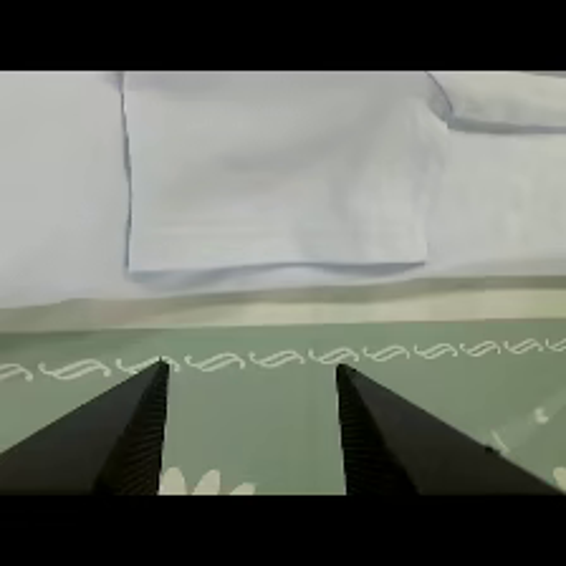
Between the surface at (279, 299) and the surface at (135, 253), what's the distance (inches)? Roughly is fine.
Roughly 3 inches in a straight line.
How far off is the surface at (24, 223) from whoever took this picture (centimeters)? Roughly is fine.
About 27 centimeters from the camera.
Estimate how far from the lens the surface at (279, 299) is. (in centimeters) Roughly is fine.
The depth is 32 centimeters.
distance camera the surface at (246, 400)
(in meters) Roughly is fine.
0.31 meters, roughly.
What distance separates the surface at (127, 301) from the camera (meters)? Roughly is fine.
0.29 meters, roughly.
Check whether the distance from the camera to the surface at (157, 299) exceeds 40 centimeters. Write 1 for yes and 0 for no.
0
